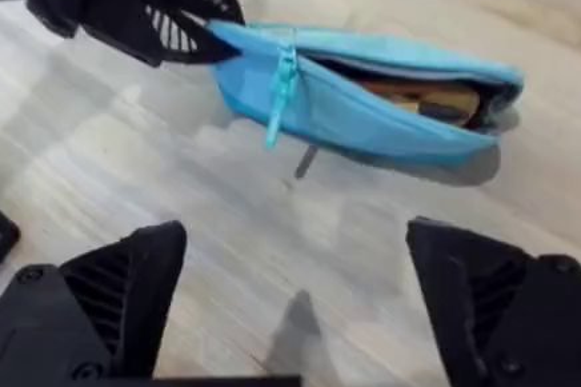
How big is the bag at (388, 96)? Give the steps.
Real size ≈ 21.8 cm
Edge pixels: (216, 79), (503, 108)
Size in pixels = sqrt((503 - 216)^2 + (108 - 79)^2) = 288 px
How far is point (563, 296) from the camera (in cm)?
12.9
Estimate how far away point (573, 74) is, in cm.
37.2
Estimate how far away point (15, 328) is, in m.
0.123
